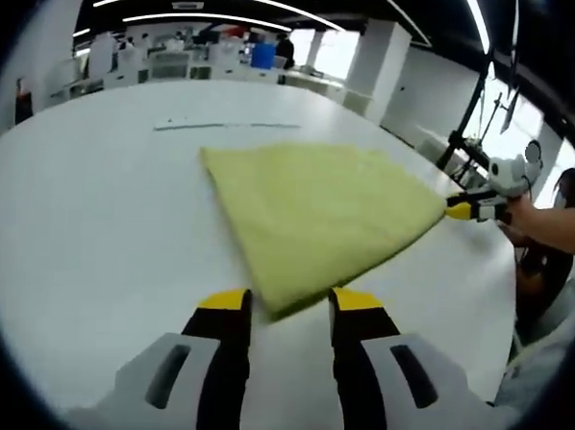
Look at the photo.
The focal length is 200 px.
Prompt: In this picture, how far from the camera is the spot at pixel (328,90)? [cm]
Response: 244.9

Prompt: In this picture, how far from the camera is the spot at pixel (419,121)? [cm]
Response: 343.9

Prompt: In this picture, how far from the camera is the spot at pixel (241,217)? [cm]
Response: 16.8

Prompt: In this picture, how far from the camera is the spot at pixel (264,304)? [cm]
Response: 12.1

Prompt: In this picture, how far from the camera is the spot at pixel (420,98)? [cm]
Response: 321.1

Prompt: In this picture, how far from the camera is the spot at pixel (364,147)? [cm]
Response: 40.4

